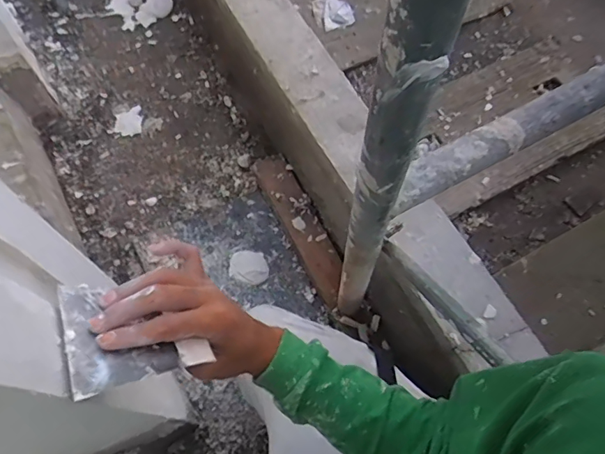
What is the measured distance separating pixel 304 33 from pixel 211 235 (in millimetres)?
419

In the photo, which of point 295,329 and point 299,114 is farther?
point 299,114

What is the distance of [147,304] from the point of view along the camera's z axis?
361 mm

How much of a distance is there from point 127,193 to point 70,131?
211mm

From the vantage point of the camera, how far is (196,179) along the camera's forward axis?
1053 mm

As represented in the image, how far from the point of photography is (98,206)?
1001mm

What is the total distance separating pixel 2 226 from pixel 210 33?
905 mm

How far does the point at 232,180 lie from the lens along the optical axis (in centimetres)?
105.6

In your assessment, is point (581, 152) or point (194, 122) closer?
point (194, 122)

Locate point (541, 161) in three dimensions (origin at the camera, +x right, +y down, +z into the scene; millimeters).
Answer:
(693, -189, 1416)

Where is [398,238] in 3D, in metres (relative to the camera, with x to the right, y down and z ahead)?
(0.146, 0.017, 0.742)

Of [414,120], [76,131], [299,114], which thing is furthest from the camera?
[76,131]

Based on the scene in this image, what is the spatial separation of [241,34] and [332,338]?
1.913ft

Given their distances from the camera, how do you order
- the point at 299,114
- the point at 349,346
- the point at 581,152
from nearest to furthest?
1. the point at 349,346
2. the point at 299,114
3. the point at 581,152

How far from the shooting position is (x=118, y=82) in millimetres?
1127

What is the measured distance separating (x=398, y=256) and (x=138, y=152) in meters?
0.714

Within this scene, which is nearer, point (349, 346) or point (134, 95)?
point (349, 346)

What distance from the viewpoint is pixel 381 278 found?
80.2 cm

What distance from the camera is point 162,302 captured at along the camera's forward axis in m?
0.364

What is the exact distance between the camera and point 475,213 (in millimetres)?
1380

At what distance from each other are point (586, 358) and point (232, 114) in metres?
0.942

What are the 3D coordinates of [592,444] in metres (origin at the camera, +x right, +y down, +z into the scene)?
(0.141, 0.106, 0.237)

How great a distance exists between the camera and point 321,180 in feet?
2.856
